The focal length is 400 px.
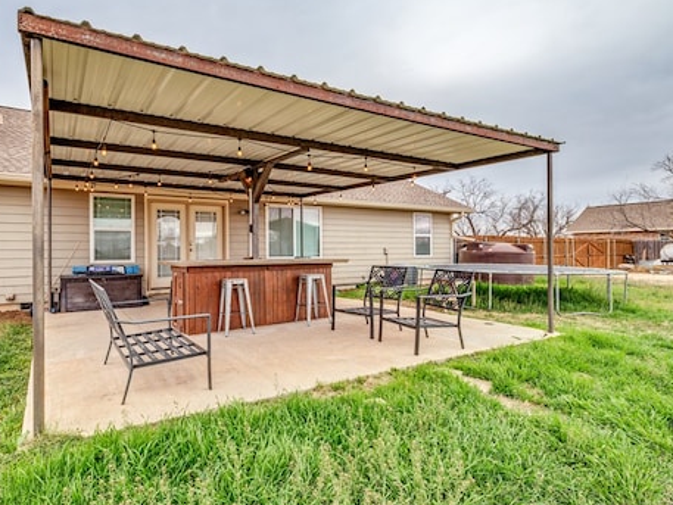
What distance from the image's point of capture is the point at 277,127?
15.5ft

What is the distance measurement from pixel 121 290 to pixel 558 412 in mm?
6939

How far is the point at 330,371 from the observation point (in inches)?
149

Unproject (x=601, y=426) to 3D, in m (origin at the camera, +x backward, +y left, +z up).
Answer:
(-2.99, -1.77, -1.18)

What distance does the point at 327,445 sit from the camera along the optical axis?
2.26 meters

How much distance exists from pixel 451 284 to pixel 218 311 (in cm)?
308

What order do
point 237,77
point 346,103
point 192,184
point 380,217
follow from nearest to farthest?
point 237,77 → point 346,103 → point 192,184 → point 380,217

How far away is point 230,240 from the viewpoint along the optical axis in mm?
9195

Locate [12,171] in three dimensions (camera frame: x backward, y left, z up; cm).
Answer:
(-611, 556, 139)

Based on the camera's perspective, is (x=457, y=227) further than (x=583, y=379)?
Yes

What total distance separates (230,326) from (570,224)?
39.4 meters

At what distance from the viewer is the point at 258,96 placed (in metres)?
3.71

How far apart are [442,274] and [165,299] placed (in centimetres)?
549

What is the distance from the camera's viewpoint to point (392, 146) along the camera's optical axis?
575 cm

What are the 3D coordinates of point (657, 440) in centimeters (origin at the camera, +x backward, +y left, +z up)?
(-276, -195, -116)

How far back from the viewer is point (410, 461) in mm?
2241

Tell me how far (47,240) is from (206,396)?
18.6ft

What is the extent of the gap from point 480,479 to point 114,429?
2.11m

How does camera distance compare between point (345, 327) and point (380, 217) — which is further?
point (380, 217)

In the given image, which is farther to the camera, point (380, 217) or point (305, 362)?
point (380, 217)

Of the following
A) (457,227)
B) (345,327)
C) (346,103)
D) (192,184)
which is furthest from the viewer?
(457,227)

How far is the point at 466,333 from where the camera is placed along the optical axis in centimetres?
572

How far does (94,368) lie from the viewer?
3528mm
